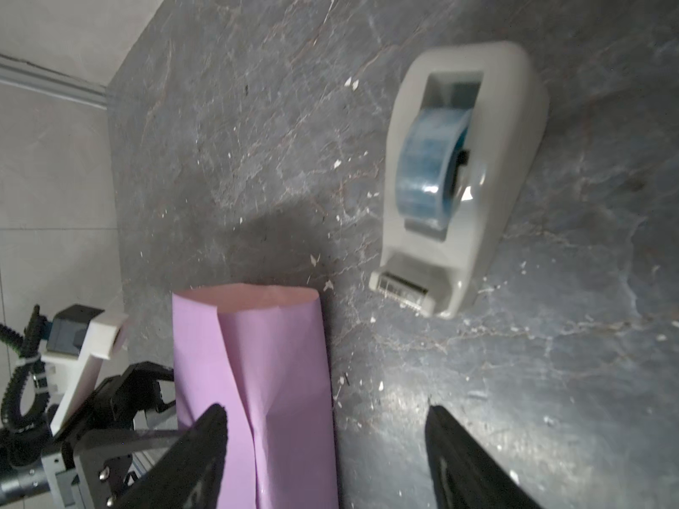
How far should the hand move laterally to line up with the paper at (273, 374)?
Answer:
3.4 cm to the left, more or less.
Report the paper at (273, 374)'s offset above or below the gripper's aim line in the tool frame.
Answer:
Go 6.1 cm down.
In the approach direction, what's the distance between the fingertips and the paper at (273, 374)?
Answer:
7.1 cm along the approach axis.
